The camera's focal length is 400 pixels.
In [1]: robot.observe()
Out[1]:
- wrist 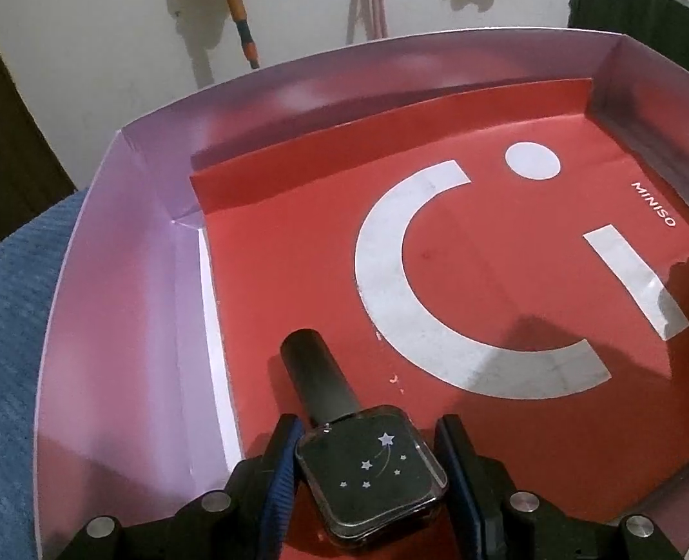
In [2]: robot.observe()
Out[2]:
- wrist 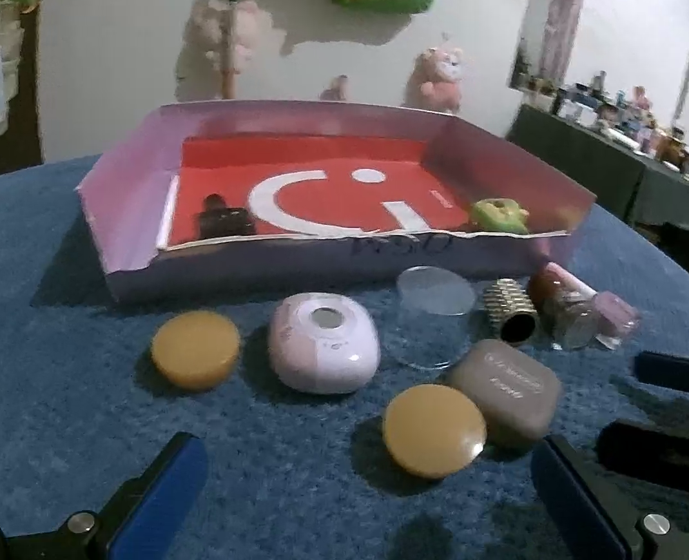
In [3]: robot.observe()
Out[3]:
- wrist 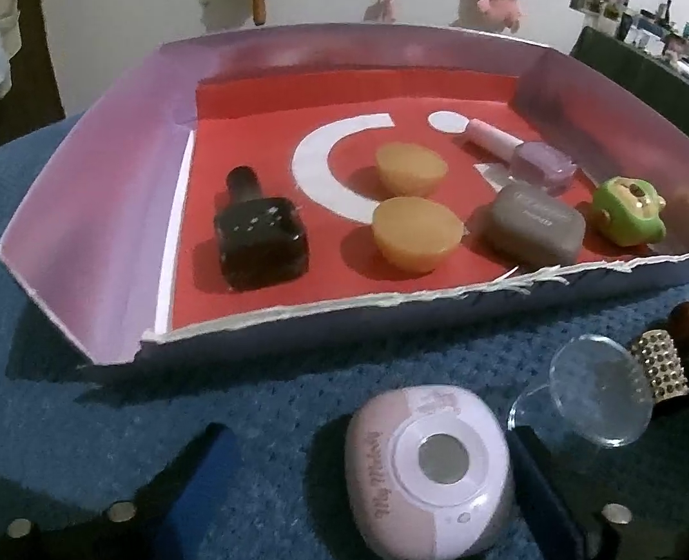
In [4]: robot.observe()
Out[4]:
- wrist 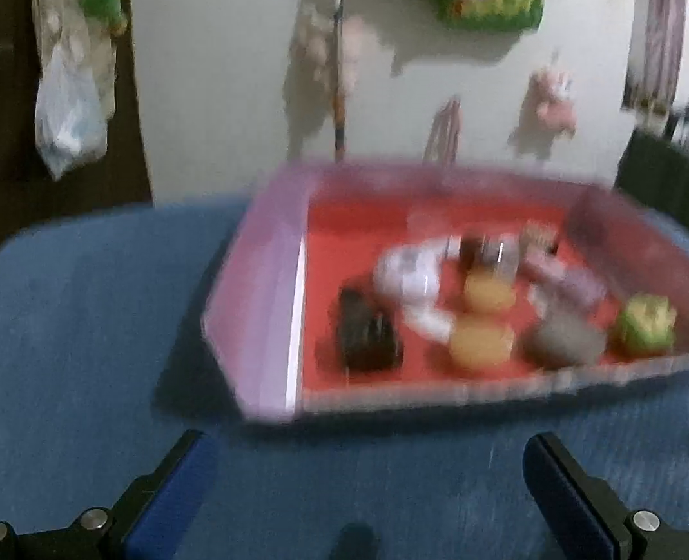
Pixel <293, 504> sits 15.4 centimeters from the camera.
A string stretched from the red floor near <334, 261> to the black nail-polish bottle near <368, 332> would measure 11.6 centimeters.
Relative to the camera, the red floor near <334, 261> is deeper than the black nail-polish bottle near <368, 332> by 10.6 centimeters.
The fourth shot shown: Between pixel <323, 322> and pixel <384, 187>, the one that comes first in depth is pixel <323, 322>.
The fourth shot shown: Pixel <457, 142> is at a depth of 126.0 centimeters.
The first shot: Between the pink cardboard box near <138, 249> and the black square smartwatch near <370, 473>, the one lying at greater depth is the pink cardboard box.
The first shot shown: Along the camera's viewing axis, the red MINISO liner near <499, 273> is 15.9 centimeters out.
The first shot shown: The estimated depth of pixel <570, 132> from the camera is 20.9 centimeters.
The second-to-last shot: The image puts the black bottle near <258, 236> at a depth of 14.5 centimeters.
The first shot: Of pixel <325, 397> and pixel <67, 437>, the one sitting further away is pixel <325, 397>.
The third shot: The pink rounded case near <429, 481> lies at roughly 8.6 centimeters from the camera.
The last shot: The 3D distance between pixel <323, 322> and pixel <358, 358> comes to 6.0 centimeters.
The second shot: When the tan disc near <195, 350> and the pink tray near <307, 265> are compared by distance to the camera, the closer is the tan disc.
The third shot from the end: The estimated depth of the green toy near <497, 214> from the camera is 27.1 centimeters.
